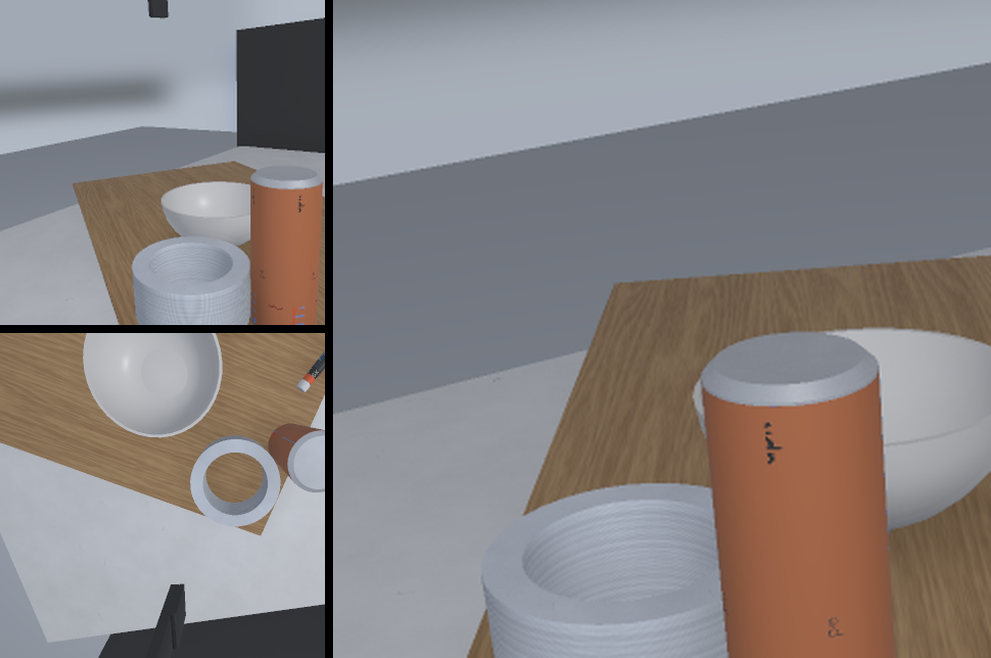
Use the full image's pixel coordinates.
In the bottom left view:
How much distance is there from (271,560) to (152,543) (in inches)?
6.86

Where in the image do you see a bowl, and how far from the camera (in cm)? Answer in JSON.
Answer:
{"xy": [152, 366], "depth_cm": 34.5}

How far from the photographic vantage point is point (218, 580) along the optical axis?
1.367 ft

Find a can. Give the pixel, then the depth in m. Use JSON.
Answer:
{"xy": [311, 456], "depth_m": 0.211}

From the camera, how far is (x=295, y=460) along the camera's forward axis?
215mm

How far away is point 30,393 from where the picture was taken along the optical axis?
1.295ft

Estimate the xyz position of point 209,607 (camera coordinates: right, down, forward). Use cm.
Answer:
(7.4, 17.4, 43.4)

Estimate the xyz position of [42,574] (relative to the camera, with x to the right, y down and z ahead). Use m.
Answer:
(-0.174, 0.120, 0.478)

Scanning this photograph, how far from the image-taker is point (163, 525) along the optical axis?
1.346ft

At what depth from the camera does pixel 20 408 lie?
15.88 inches

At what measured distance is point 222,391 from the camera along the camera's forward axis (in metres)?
0.337

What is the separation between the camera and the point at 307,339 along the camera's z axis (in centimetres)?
29.7

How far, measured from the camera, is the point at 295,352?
30.4 centimetres
